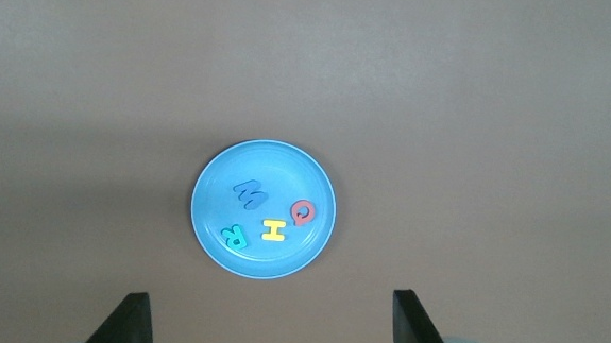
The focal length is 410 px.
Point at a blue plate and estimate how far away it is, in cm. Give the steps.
Location: (262, 199)
Edges: (191, 209), (335, 209)
Size in the image = 335 - 191 = 144 px
True size ≈ 19.6 cm
Depth = focal length * true size / size in the image = 410 * 19.6 / 144 = 55.8 cm
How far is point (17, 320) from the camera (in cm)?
58.4
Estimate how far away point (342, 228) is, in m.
0.60
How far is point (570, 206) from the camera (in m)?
0.61
